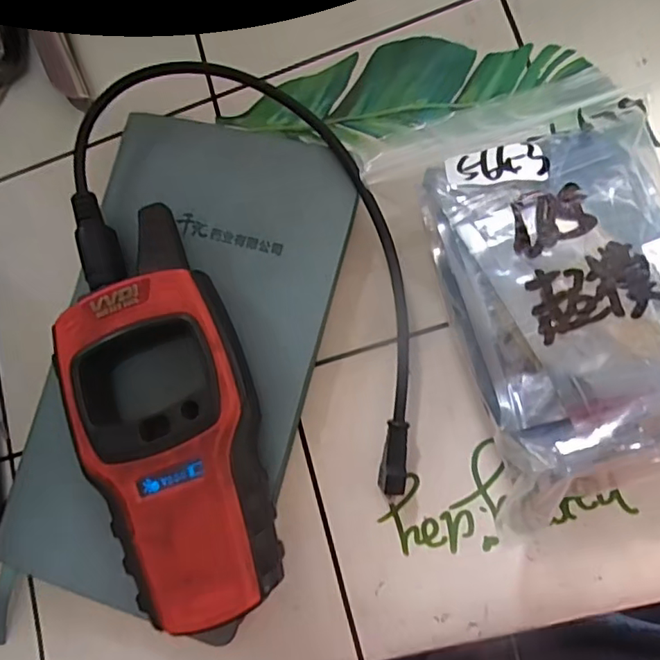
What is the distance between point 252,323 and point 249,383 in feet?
0.07

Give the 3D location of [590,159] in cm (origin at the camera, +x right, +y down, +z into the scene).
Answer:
(7.8, -5.1, 16.6)

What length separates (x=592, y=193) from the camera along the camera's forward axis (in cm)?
16.0

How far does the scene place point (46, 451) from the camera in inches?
8.25

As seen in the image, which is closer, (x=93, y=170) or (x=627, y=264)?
(x=627, y=264)

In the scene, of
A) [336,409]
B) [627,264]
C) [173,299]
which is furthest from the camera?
[336,409]

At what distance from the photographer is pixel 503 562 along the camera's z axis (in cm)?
18.2

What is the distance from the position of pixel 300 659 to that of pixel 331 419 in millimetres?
83

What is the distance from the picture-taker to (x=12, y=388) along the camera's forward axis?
0.761ft

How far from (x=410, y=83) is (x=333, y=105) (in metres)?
0.03

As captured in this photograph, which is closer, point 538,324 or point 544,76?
point 538,324

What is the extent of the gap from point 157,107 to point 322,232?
0.294 ft

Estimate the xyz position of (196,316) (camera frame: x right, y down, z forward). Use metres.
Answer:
(-0.043, -0.004, 0.179)

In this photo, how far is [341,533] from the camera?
0.20 m

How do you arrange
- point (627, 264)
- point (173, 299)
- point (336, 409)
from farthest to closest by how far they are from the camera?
point (336, 409) → point (173, 299) → point (627, 264)

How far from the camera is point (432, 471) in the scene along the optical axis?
0.19m

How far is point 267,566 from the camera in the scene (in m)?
0.17

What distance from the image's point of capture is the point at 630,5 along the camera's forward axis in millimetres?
200

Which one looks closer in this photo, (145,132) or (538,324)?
(538,324)

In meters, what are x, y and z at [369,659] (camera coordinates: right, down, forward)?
(0.013, 0.112, 0.187)

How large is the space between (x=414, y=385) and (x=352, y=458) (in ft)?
0.11

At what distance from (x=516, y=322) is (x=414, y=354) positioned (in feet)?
0.17

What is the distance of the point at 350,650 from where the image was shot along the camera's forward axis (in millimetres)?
188
